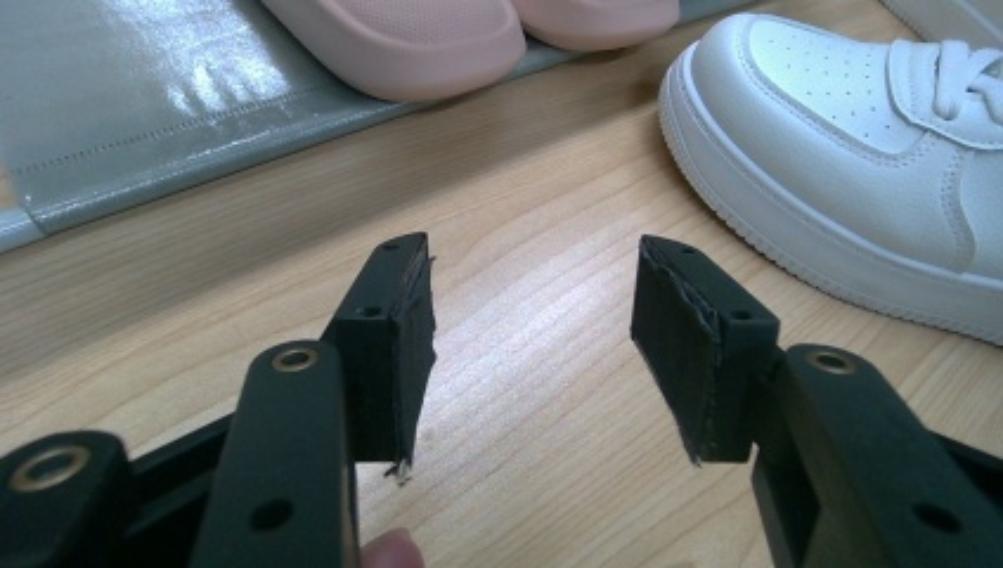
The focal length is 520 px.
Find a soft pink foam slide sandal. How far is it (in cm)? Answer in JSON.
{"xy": [415, 50], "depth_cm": 19.6}
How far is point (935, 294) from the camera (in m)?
0.203
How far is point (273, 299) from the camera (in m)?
0.170
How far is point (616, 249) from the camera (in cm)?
21.0
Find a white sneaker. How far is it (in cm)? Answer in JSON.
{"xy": [833, 133], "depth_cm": 19.2}
